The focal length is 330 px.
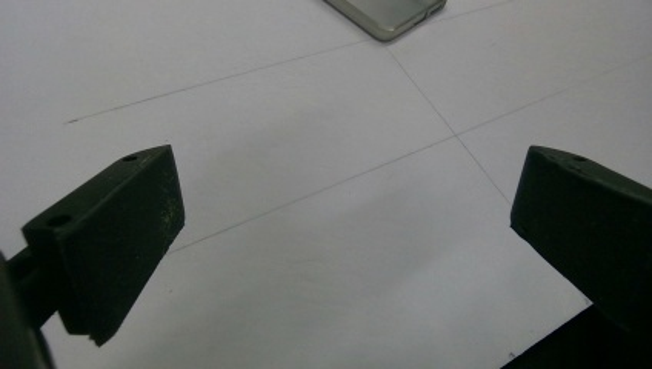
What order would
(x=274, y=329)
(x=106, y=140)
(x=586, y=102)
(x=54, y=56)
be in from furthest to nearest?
(x=586, y=102), (x=54, y=56), (x=106, y=140), (x=274, y=329)

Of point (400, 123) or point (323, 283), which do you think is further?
point (400, 123)

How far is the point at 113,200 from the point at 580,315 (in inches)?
7.72

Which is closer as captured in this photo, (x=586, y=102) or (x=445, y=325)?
(x=445, y=325)

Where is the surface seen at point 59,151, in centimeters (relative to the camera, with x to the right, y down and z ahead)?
(-13.7, -1.7, 17.0)

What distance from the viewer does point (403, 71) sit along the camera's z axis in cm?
22.2

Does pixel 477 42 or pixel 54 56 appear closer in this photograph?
pixel 54 56

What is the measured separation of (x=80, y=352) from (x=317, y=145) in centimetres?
13.9

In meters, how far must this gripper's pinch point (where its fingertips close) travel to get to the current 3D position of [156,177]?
0.054

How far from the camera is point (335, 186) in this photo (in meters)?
0.177

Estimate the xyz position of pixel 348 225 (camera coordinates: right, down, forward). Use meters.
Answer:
(0.011, 0.020, 0.167)

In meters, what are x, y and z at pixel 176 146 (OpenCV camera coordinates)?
(-0.080, -0.020, 0.178)

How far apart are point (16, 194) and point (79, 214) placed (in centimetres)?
14.4

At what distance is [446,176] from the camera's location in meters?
0.187

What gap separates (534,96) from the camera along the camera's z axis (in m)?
0.223

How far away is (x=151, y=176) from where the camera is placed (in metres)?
0.076

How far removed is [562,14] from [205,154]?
0.298 meters

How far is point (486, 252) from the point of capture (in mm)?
167

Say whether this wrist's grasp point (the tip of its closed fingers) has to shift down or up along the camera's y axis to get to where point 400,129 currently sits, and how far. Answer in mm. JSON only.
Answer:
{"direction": "up", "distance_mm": 28}

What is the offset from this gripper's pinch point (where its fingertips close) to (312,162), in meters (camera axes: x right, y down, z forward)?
(-0.012, -0.008, 0.075)

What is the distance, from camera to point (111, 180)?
0.224 feet

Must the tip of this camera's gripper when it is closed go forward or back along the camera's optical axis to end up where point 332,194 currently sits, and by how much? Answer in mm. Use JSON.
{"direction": "forward", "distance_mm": 66}

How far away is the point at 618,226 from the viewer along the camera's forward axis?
6.3 centimetres

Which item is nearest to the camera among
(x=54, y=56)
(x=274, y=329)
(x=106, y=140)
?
(x=274, y=329)

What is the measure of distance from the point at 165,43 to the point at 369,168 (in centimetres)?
15.4

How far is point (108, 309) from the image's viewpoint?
0.063 metres

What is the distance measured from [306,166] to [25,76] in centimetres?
17.0
